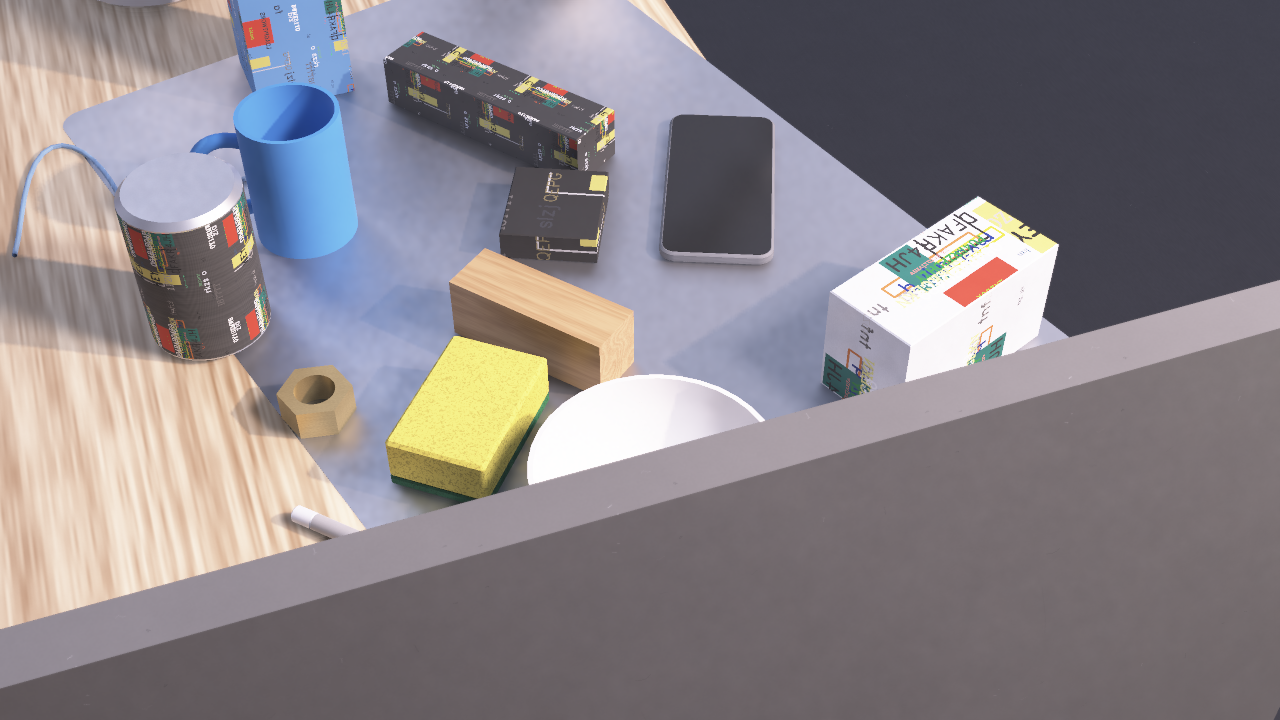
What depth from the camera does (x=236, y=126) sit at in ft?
3.314

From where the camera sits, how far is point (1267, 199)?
6.978ft

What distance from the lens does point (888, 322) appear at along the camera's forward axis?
906mm

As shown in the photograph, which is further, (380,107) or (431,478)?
(380,107)

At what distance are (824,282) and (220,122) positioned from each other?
461 mm

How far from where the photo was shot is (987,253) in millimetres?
948

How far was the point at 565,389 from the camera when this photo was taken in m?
0.975

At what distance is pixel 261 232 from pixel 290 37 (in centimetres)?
17.0

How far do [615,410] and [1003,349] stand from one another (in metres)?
0.247

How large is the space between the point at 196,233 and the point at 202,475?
0.139 m

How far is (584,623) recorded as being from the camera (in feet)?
1.642

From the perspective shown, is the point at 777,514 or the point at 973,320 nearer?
the point at 777,514

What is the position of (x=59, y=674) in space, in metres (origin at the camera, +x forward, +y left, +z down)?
(0.432, 0.156, 0.084)

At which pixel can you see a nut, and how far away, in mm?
(314, 389), 963 mm

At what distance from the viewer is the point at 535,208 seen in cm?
106.6

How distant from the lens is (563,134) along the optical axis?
1095 millimetres

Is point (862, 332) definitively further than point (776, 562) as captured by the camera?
Yes

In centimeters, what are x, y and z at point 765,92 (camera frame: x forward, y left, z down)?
(230.6, -18.0, -38.3)
